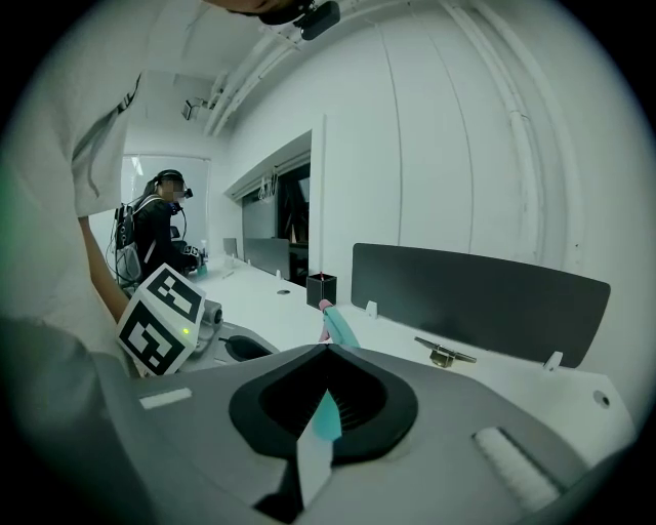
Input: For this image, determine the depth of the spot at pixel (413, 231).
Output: It's about 0.608m away.
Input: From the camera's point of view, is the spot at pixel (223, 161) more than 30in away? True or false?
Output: true
